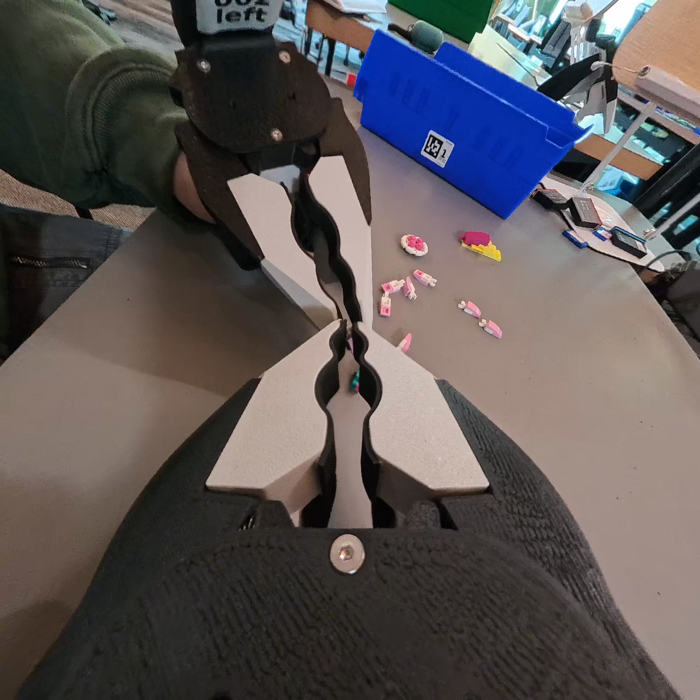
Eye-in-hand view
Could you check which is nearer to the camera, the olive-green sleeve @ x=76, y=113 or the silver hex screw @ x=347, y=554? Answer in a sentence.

That's the silver hex screw.

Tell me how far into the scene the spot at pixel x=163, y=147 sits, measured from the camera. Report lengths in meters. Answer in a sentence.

It's about 0.194 m away.

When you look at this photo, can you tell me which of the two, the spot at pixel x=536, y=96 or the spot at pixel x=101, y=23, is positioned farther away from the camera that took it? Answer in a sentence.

I'd go with the spot at pixel x=536, y=96.

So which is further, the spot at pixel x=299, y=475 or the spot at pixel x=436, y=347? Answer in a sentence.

The spot at pixel x=436, y=347, it's more distant.

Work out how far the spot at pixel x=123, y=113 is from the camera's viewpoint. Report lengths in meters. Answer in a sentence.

The camera is 0.193 m from the spot at pixel x=123, y=113.

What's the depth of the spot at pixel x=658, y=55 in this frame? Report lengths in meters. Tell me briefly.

0.407 m.

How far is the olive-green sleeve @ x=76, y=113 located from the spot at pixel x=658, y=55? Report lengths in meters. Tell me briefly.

About 0.690 m apart.

